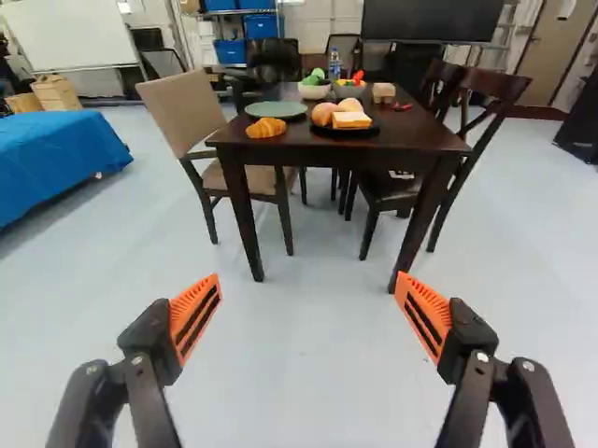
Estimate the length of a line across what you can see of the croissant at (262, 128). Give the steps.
Real size ≈ 12.7 cm
Opposite edges: (246, 128), (286, 128)
Apparent size = 286 - 246 = 40 px
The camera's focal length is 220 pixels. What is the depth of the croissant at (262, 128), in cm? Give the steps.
Depth = focal length × real size / apparent size = 220 × 12.7 / 40 = 69.8 cm
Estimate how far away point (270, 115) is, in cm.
85.1
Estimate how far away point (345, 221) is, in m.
1.506
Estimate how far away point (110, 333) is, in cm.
97.5
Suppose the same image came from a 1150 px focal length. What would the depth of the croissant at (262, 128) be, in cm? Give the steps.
Depth = focal length × real size / apparent size = 1150 × 12.7 / 40 = 365.1 cm
